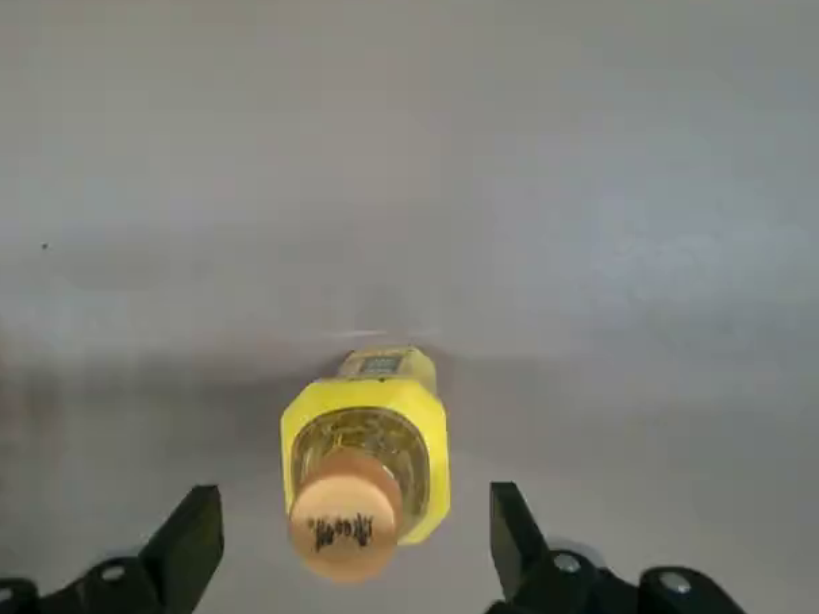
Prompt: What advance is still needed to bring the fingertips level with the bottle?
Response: 0.4 inches

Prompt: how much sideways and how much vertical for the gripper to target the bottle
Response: 0.0 inches to the right, 0.6 inches up

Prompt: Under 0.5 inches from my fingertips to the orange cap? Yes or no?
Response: no

